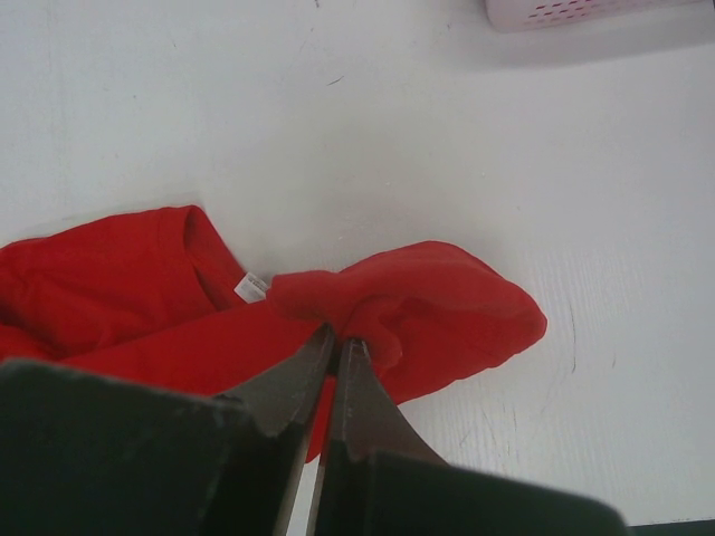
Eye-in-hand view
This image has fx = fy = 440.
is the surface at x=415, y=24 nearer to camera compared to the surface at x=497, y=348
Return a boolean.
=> False
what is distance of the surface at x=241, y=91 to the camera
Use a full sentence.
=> The depth of the surface at x=241, y=91 is 331 mm.
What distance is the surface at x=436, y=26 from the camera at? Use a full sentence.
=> The camera's distance to the surface at x=436, y=26 comes out to 320 mm.
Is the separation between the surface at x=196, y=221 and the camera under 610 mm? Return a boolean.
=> True
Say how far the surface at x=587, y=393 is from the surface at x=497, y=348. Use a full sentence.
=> Measured in 3D, the distance from the surface at x=587, y=393 to the surface at x=497, y=348 is 86 mm.
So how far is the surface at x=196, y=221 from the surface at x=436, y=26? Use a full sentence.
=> The distance of the surface at x=196, y=221 from the surface at x=436, y=26 is about 228 mm.
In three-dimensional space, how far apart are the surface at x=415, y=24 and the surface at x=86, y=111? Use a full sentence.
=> The distance separating the surface at x=415, y=24 and the surface at x=86, y=111 is roughly 264 mm.
